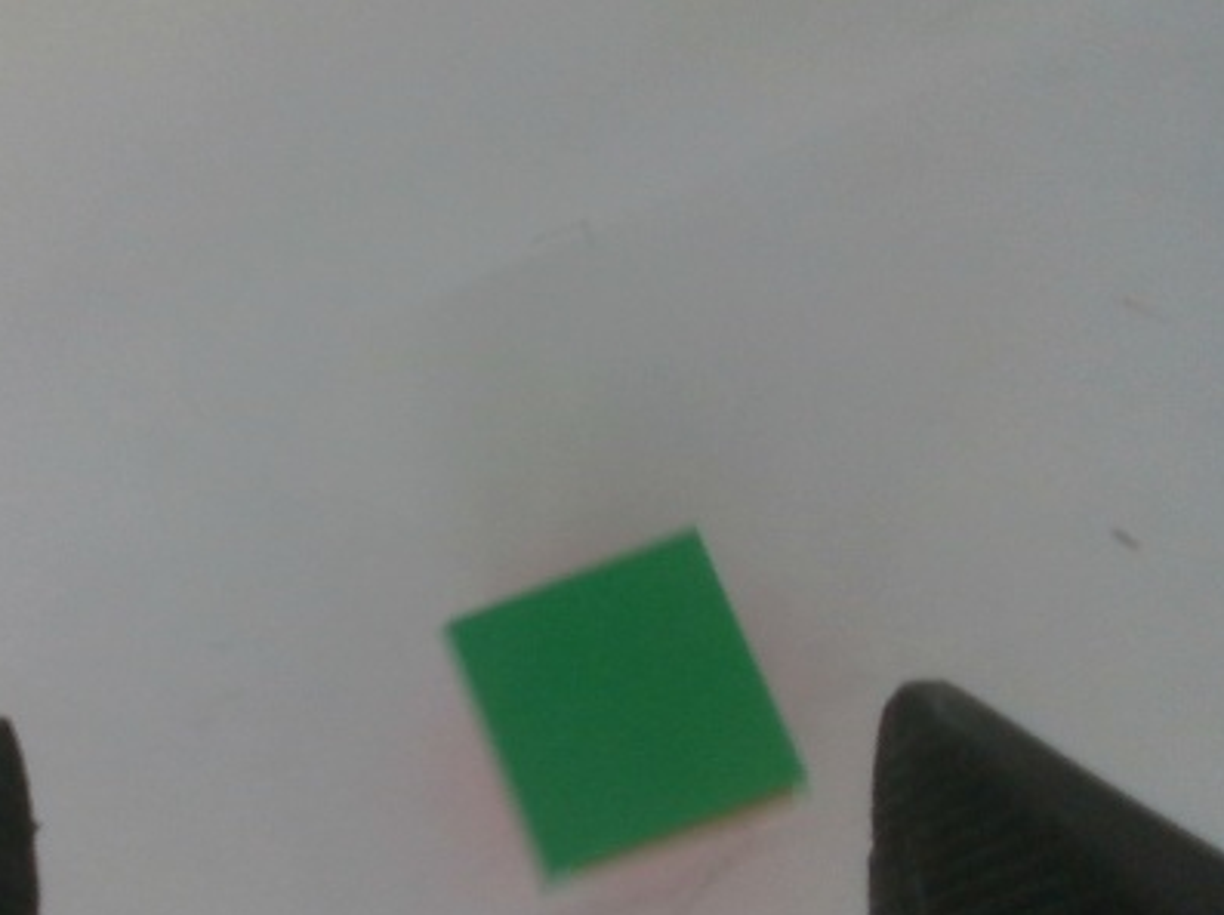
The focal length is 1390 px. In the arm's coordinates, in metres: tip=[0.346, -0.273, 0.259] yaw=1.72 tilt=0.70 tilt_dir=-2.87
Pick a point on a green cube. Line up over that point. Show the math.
Green cube: at (612, 670)
Where the gripper would land: (542, 843)
Offset right in the image ≈ 0.014 m
Offset up in the image ≈ 0.028 m
Image right, in the arm's axes = (cos(yaw), sin(yaw)) = (cos(1.72), sin(1.72)) = (-0.149, 0.989)
Image up, in the arm's axes = (-sin(yaw), cos(yaw)) = (-0.989, -0.149)
Move = offset right · image right + offset up · image up = 0.014 · (-0.149, 0.989) + 0.028 · (-0.989, -0.149) = (-0.030, 0.010) m
Goal = tip + move = (0.346, -0.273) + (-0.030, 0.010) = (0.316, -0.263) m
Length of the move = √((-0.030)² + 0.010²) = 0.032 m
Lined up to begin with (within 0.02 m)? 0.032 ≥ 0.02, so no
